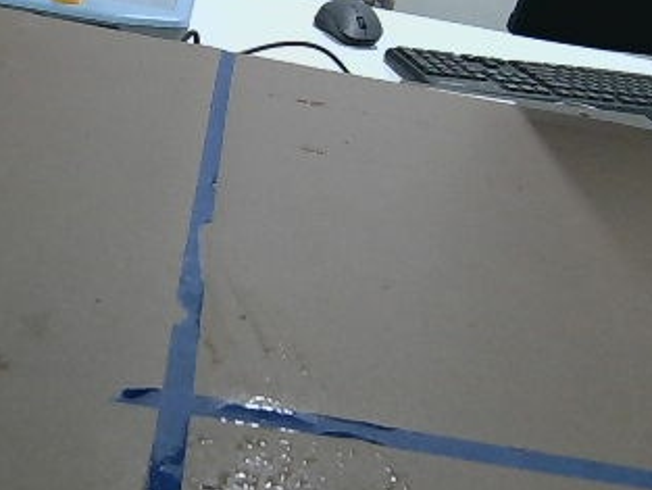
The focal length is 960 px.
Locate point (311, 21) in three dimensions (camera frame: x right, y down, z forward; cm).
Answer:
(-1.8, -27.9, 120.1)

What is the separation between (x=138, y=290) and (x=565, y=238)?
236mm

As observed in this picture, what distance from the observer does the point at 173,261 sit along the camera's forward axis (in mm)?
390

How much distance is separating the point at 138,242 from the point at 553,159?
30.5cm

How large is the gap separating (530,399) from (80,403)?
163 millimetres

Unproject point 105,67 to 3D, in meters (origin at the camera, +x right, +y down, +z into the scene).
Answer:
(-0.136, -0.109, 0.579)

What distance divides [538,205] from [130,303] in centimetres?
26.3

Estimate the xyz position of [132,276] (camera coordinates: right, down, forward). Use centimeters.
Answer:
(-7.6, 1.2, 37.3)

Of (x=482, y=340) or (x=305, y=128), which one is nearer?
(x=482, y=340)

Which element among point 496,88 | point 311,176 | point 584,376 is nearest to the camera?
point 584,376

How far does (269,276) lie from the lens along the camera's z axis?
0.398m

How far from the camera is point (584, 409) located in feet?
1.197

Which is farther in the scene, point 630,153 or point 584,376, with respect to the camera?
point 630,153

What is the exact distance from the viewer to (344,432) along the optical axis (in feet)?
1.036

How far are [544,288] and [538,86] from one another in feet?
2.190

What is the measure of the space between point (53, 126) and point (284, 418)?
0.779ft

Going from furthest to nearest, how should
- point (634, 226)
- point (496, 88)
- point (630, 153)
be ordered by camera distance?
point (496, 88), point (630, 153), point (634, 226)

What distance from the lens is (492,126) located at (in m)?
0.639

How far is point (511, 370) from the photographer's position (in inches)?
14.87

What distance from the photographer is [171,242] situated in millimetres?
404

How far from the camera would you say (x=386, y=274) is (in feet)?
1.390

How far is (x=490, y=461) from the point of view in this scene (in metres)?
0.323

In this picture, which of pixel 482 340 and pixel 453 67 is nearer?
pixel 482 340
